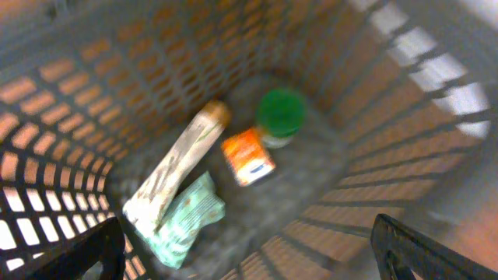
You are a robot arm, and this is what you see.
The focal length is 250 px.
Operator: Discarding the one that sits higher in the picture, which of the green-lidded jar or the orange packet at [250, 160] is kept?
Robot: the orange packet
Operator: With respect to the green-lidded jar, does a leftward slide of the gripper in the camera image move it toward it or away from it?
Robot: away from it
